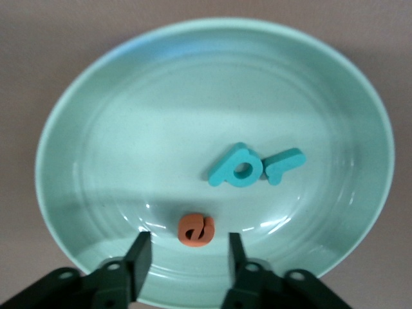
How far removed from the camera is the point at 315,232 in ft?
0.578

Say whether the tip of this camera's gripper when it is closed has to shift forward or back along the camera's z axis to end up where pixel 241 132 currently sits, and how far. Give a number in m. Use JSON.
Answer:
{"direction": "back", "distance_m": 0.019}

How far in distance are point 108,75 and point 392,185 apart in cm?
19.5

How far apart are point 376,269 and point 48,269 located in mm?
278

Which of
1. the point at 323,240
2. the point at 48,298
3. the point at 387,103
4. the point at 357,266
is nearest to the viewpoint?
the point at 48,298

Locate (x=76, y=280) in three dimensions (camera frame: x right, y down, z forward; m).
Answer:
(-0.056, 0.054, 0.106)

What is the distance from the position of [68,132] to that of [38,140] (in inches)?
1.54

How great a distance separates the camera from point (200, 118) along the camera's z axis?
0.456ft

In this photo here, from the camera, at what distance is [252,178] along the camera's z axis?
5.93 inches

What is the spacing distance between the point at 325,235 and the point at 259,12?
0.148 m

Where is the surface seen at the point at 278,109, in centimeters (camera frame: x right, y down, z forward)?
(3.9, -2.5, 13.9)

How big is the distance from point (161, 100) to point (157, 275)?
135 mm

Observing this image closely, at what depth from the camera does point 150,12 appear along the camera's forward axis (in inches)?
4.66

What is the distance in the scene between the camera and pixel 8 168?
0.508 ft

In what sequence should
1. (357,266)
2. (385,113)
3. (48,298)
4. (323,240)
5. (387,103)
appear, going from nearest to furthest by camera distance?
(48,298) → (385,113) → (387,103) → (323,240) → (357,266)

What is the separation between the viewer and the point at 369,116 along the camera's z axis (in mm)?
125

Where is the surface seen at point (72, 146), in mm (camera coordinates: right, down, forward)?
(-72, -4, 132)

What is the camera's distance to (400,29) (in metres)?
0.127

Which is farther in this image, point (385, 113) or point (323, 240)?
point (323, 240)

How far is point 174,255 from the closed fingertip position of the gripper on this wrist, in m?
0.033

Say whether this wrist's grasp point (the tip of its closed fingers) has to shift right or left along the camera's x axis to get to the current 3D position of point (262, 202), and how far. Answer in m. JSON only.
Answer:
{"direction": "right", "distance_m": 0.048}

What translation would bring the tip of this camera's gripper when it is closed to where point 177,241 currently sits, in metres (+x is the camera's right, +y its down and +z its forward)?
(-0.011, 0.003, 0.019)

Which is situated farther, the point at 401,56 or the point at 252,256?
the point at 252,256

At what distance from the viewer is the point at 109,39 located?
12.3cm

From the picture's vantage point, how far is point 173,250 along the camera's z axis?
0.613 feet

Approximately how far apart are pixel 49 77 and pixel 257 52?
10.8cm

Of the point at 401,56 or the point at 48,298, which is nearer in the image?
the point at 48,298
